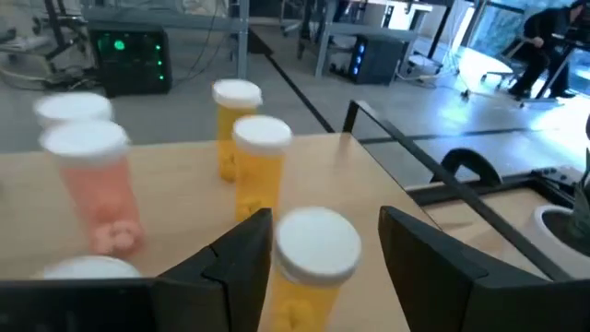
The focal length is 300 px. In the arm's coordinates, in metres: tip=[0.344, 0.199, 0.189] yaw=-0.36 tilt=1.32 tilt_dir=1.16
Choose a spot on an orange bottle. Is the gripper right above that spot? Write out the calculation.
Orange bottle: at (315, 248)
Spot straight below the gripper: (298, 300)
Gap right in the image ~ -0.006 m (measured parallel to the ground, though from here the point appears right of the landing spot)
Gap up in the image ~ -0.020 m (measured parallel to the ground, though from here the point appears above the landing spot)
Image right, in the arm's axes = (cos(yaw), sin(yaw)) = (cos(-0.36), sin(-0.36)) = (0.936, -0.352)
Image up, in the arm's axes = (-sin(yaw), cos(yaw)) = (0.352, 0.936)
Move = gap right * image right + gap up * image up = -0.006 * (0.936, -0.352) + (-0.020) * (0.352, 0.936) = (-0.013, -0.017) m
Goal = tip + move = (0.344, 0.199) + (-0.013, -0.017) = (0.331, 0.182) m
Distance to move = sqrt((-0.013)**2 + (-0.017)**2) = 0.021 m
Lined up (within 0.02 m)? 0.021 >= 0.02, so no
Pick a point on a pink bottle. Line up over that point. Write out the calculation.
Pink bottle: at (93, 185)
Spot straight below the gripper: (298, 300)
Gap right in the image ~ -0.090 m
Gap up in the image ~ 0.011 m
Image right, in the arm's axes = (cos(yaw), sin(yaw)) = (cos(-0.36), sin(-0.36)) = (0.936, -0.352)
Image up, in the arm's axes = (-sin(yaw), cos(yaw)) = (0.352, 0.936)
Move = gap right * image right + gap up * image up = -0.090 * (0.936, -0.352) + 0.011 * (0.352, 0.936) = (-0.080, 0.042) m
Goal = tip + move = (0.344, 0.199) + (-0.080, 0.042) = (0.264, 0.241) m
Distance to move = sqrt((-0.080)**2 + 0.042**2) = 0.090 m
Lined up before the move (within 0.02 m)? 0.090 >= 0.02, so no
